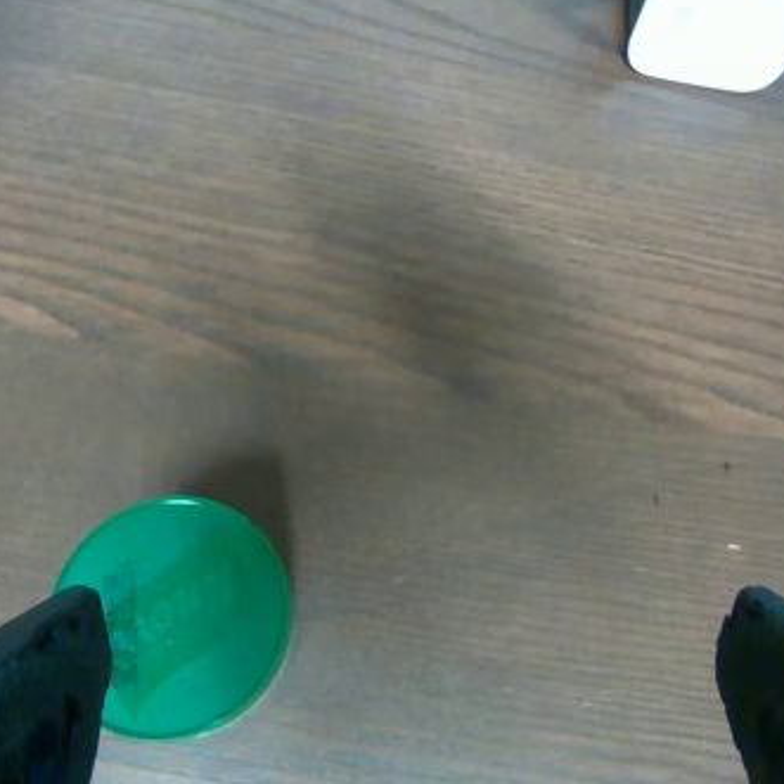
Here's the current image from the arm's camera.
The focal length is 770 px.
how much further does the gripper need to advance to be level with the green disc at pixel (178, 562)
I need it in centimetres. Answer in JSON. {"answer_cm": 9.6}
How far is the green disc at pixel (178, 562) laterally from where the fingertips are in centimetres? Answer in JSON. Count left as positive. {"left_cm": 6.3}
